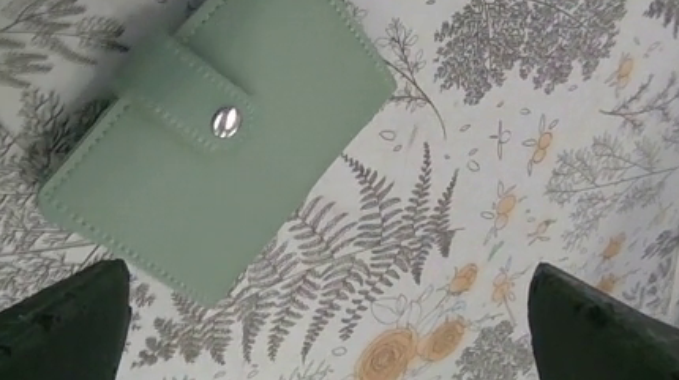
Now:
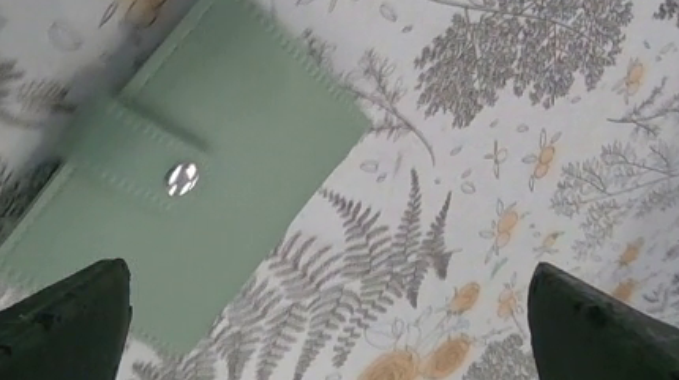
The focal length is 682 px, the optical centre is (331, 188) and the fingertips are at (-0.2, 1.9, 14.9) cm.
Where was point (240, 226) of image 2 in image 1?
[270, 181]
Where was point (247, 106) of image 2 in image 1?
[289, 57]
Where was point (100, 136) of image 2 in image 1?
[156, 73]
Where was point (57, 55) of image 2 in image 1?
out of view
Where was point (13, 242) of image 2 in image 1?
[59, 178]
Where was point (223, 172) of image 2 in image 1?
[262, 122]
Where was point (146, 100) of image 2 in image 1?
[200, 40]
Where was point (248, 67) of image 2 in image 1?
[294, 17]
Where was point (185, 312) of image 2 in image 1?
[211, 266]
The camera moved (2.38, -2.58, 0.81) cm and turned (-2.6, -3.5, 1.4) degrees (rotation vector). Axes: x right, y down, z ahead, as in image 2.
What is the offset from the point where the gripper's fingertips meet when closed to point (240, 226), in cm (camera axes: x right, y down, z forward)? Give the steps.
In image 1: (270, 181)
Lens distortion: small
With the camera's turn undone = (270, 181) rotated by (2.6, 3.5, -1.4) degrees = (311, 151)
Disparity in y = 151 - 226 = -75 px
Pixels from centre = 151 - 188 = -37 px
Depth = (focal length * move down - pixels from centre * move ahead) / disparity = (682 * (-2.58) - (-37) * 0.81) / (-75) = (-1759.56 - (-29.97)) / (-75) = -1729.59 / (-75) = 23.1 cm
Right of the camera = (x - centre x) * depth / focal length = (240 - 331) * 23.1 / 682 = -3.1 cm
Down from the camera = (y - centre y) * depth / focal length = (226 - 188) * 23.1 / 682 = 1.3 cm
Offset = (right, down, depth) - fingertips = (-3.1, 1.3, 23.1) - (-0.2, 1.9, 14.9) = (-2.9, -0.6, 8.2) cm
Would the fingertips close on that exact spot? no
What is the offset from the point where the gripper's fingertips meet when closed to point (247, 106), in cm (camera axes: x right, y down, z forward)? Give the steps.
In image 1: (289, 57)
Lens distortion: small
With the camera's turn undone = (289, 57) rotated by (2.6, 3.5, -1.4) degrees = (327, 25)
Disparity in y = 25 - 106 = -81 px
Pixels from centre = 25 - 188 = -163 px
Depth = (focal length * move down - pixels from centre * move ahead) / disparity = (682 * (-2.58) - (-163) * 0.81) / (-81) = (-1759.56 - (-132.03)) / (-81) = -1627.53 / (-81) = 20.1 cm
Right of the camera = (x - centre x) * depth / focal length = (247 - 331) * 20.1 / 682 = -2.5 cm
Down from the camera = (y - centre y) * depth / focal length = (106 - 188) * 20.1 / 682 = -2.4 cm
Offset = (right, down, depth) - fingertips = (-2.5, -2.4, 20.1) - (-0.2, 1.9, 14.9) = (-2.3, -4.3, 5.2) cm
Would the fingertips close on that exact spot? no
